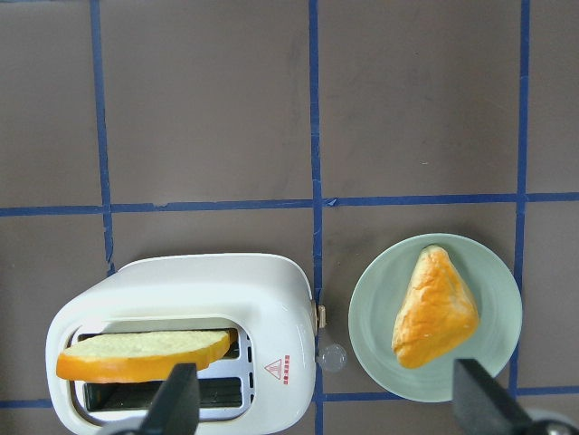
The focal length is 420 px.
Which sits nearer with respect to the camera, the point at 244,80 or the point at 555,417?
the point at 244,80

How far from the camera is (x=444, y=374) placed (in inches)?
19.79

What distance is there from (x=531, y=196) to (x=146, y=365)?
450 millimetres

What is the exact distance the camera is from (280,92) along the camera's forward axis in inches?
18.71

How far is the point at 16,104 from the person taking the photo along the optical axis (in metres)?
0.47

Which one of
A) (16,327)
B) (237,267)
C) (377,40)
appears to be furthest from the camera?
(16,327)

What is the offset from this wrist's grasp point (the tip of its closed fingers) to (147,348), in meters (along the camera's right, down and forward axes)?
(-0.112, 0.032, 0.129)

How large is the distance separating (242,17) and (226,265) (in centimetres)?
27.3

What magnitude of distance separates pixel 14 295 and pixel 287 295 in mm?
364

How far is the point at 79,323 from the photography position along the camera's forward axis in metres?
0.34

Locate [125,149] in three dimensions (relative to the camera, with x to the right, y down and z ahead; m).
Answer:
(-0.195, -0.075, 0.481)

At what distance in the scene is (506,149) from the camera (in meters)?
0.48

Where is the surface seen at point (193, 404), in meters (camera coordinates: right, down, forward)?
(-0.033, 0.062, 0.136)

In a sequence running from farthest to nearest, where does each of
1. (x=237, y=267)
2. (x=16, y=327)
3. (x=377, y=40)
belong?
(x=16, y=327) > (x=377, y=40) > (x=237, y=267)

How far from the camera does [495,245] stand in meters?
0.50

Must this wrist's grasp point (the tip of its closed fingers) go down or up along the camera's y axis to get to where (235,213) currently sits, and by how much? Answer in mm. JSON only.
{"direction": "up", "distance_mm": 62}

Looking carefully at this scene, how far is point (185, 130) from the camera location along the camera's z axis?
480 mm

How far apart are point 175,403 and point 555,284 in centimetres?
51.9

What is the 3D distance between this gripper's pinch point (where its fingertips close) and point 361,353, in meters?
0.35

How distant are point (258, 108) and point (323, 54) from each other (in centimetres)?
9.4

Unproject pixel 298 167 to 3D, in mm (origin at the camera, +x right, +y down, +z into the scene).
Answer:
(4, -55, 485)

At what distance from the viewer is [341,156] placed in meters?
0.48

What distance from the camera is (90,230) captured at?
49.2 centimetres

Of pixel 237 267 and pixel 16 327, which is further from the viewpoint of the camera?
pixel 16 327

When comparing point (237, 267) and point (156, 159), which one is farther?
point (156, 159)

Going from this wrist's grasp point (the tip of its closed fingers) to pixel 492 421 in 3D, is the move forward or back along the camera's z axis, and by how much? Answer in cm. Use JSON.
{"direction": "back", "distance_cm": 4.3}

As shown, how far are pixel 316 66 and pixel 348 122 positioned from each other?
0.07m
